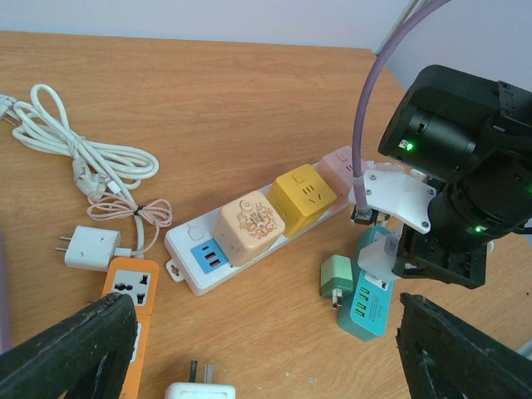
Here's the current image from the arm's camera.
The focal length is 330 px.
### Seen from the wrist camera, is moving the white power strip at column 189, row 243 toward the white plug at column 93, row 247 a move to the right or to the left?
left

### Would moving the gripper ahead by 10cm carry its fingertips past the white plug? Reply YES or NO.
NO

